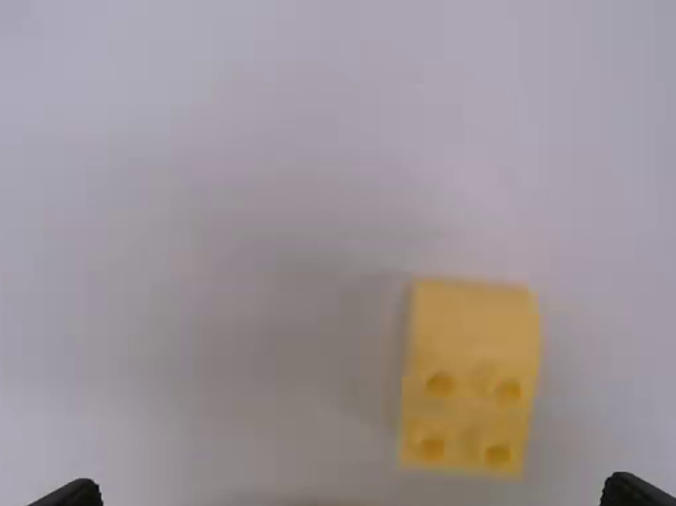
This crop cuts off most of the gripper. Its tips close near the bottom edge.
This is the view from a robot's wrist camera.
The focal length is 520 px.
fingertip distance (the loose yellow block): 54 millimetres
